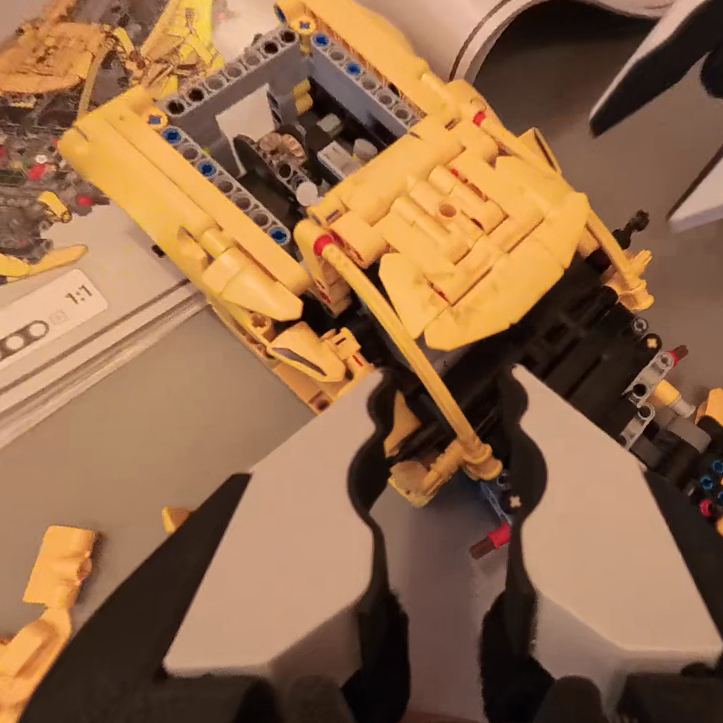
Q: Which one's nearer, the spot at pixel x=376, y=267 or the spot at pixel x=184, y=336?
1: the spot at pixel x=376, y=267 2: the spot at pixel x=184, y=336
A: 1: the spot at pixel x=376, y=267
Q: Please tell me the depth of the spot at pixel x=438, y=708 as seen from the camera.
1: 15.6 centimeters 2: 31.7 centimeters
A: 1: 15.6 centimeters
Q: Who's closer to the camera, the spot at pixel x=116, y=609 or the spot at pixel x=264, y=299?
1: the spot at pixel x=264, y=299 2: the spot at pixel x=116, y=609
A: 2: the spot at pixel x=116, y=609
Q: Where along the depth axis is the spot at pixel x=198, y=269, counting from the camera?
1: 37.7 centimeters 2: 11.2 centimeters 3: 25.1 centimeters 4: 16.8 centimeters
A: 4: 16.8 centimeters
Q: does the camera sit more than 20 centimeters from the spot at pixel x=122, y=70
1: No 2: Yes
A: 2: Yes
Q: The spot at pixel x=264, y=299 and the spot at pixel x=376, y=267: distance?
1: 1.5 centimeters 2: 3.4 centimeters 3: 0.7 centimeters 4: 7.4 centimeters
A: 2: 3.4 centimeters
